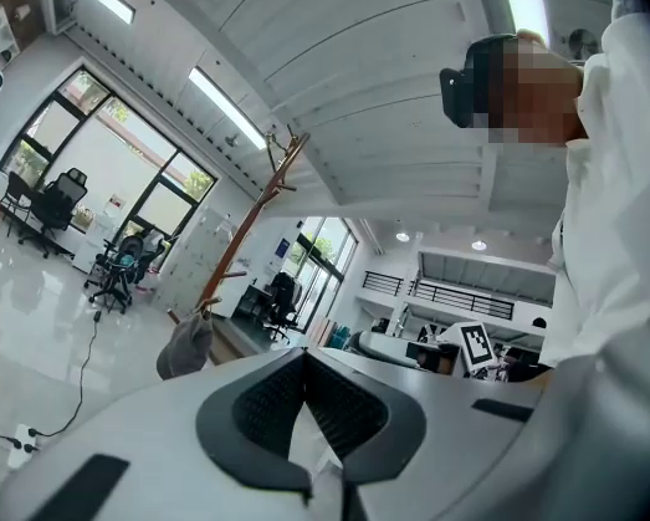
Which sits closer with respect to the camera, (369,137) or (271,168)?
(369,137)

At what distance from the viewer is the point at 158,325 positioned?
1.823 m

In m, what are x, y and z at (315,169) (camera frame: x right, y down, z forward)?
(-0.115, -1.218, 2.364)

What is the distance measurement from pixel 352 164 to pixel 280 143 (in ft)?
3.572

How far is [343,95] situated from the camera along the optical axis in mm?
1486

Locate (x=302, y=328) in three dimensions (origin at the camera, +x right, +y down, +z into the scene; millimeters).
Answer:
(-721, 2306, 6081)

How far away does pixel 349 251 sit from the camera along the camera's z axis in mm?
7581

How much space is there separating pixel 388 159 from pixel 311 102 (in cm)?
109.5

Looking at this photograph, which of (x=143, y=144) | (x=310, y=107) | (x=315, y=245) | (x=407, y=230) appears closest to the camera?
(x=310, y=107)

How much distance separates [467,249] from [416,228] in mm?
2032

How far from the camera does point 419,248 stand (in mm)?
1493

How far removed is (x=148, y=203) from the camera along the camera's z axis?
8.013ft

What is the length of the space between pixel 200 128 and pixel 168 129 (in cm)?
60.1

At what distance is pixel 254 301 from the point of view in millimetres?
4239

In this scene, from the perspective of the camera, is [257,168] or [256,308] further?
[256,308]

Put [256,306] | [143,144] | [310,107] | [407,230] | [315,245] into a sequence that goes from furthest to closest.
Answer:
[407,230] > [315,245] > [256,306] > [143,144] > [310,107]

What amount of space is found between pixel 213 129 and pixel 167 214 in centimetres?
179.2

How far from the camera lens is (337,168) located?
8.208 ft

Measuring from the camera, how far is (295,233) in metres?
4.977

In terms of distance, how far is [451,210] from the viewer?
206.8 centimetres

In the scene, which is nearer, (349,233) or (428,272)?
(428,272)

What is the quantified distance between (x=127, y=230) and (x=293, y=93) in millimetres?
3420

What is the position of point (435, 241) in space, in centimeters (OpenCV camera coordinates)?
(425.4, -69.2, 678.4)
